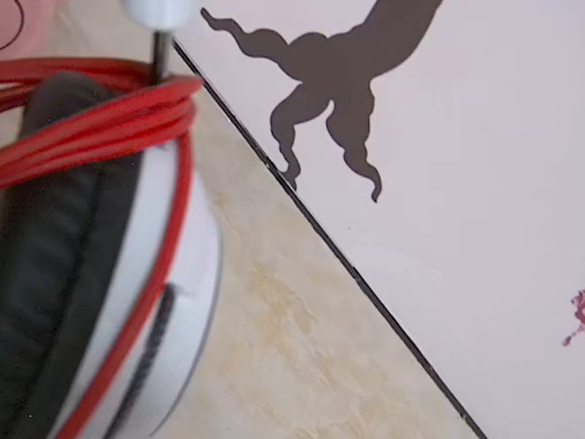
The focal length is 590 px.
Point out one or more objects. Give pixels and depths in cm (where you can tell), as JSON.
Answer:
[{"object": "table", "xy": [322, 409], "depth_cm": 51.0}, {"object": "white headset", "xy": [37, 280]}]

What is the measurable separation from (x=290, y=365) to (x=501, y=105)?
287 mm

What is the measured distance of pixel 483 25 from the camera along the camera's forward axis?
0.555 meters

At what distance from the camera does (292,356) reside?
51.2 centimetres

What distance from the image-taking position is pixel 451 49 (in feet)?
1.872

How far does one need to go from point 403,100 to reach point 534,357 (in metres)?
0.293

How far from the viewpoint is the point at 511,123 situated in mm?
584

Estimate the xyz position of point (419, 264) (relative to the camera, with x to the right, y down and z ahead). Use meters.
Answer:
(0.127, 0.048, 0.666)

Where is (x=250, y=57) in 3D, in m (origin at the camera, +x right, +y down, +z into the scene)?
(-0.049, -0.152, 0.620)

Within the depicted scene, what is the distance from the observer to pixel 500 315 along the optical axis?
2.184 ft

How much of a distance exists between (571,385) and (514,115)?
283 millimetres

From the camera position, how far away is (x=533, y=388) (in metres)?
0.690

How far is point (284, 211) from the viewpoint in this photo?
1.966 feet

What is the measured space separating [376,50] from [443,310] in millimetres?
270

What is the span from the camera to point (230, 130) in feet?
1.947
